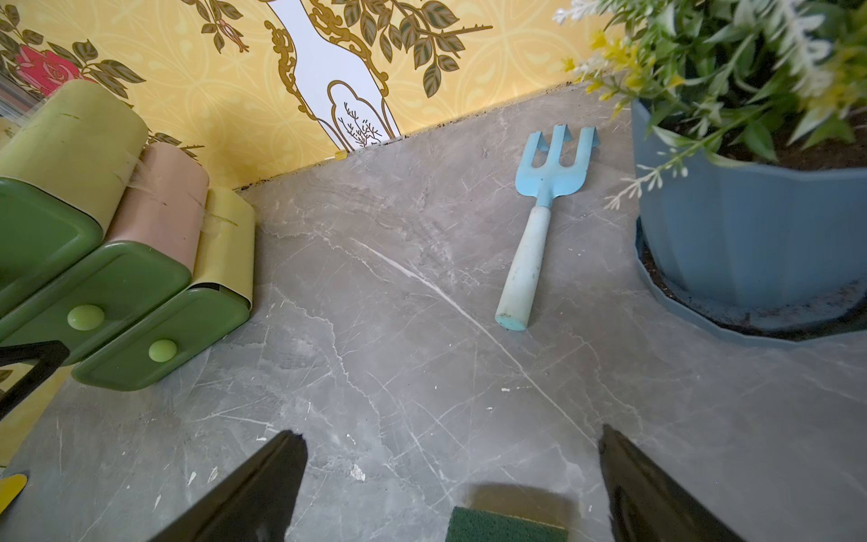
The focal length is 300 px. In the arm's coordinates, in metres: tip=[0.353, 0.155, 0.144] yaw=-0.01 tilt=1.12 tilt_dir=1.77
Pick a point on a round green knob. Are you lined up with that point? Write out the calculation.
Round green knob: at (86, 317)
Going straight down, the gripper lands at: (526, 478)
Gap right in the picture ≈ -0.384 m
Gap up in the picture ≈ 0.121 m
Picture right, in the arm's axes = (cos(yaw), sin(yaw)) = (cos(-0.01), sin(-0.01)) = (1.000, -0.010)
Picture up, in the arm's axes = (-sin(yaw), cos(yaw)) = (0.010, 1.000)
Move = gap right * picture right + gap up * picture up = -0.384 * (1.000, -0.010) + 0.121 * (0.010, 1.000) = (-0.383, 0.125) m
Goal = tip + move = (0.353, 0.155) + (-0.383, 0.125) = (-0.030, 0.280) m
Length of the move = sqrt((-0.383)^2 + 0.125^2) = 0.403 m
Lined up (within 0.02 m)? 0.403 >= 0.02, so no
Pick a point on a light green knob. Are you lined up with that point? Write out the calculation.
Light green knob: at (164, 348)
Going straight down, the gripper lands at: (526, 478)
Gap right in the picture ≈ -0.387 m
Gap up in the picture ≈ 0.119 m
Picture right, in the arm's axes = (cos(yaw), sin(yaw)) = (cos(-0.01), sin(-0.01)) = (1.000, -0.010)
Picture up, in the arm's axes = (-sin(yaw), cos(yaw)) = (0.010, 1.000)
Move = gap right * picture right + gap up * picture up = -0.387 * (1.000, -0.010) + 0.119 * (0.010, 1.000) = (-0.386, 0.123) m
Goal = tip + move = (0.353, 0.155) + (-0.386, 0.123) = (-0.033, 0.278) m
Length of the move = sqrt((-0.386)^2 + 0.123^2) = 0.405 m
Lined up (within 0.02 m)? 0.405 >= 0.02, so no
